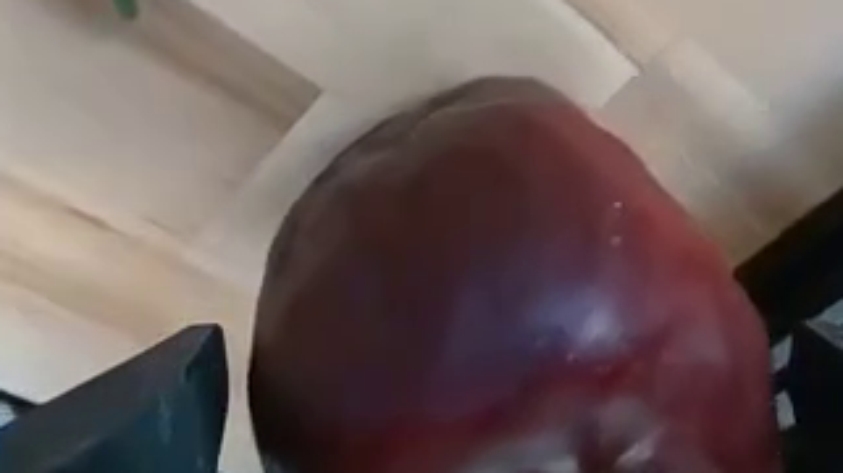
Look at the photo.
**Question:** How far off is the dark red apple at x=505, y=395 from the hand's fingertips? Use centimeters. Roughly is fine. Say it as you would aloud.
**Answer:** Two centimetres

